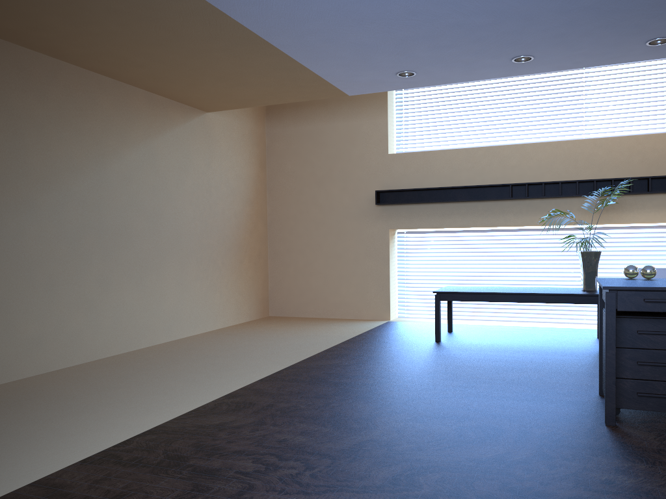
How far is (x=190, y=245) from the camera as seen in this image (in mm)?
7608

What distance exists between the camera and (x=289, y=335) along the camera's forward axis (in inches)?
296

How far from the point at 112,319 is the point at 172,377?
4.99 ft

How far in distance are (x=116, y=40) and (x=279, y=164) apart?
444 centimetres

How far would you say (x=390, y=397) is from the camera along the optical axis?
4405 mm

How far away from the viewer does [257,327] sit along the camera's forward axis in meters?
8.26

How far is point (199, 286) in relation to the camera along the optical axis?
780 centimetres

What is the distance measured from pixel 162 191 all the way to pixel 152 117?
0.89m

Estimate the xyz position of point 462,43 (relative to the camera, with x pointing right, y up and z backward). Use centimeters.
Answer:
(120, 205, -536)

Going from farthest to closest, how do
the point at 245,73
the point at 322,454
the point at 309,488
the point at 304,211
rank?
the point at 304,211
the point at 245,73
the point at 322,454
the point at 309,488

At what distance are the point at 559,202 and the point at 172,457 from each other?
21.0ft

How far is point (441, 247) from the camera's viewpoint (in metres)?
8.84

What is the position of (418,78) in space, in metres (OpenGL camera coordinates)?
(0.96, 2.09, -6.46)

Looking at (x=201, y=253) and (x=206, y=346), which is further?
(x=201, y=253)

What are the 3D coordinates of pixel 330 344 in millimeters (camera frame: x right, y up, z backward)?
(-35, -940, -6826)

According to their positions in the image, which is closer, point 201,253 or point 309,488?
point 309,488

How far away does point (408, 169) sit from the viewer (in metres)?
8.63

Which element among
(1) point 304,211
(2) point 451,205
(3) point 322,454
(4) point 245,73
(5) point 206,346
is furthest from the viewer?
(1) point 304,211

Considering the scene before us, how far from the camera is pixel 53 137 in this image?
18.3 feet

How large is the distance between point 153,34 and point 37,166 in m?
1.68

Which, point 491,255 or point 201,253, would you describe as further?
point 491,255

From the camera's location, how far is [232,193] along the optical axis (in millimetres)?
8557

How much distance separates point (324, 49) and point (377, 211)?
12.1ft
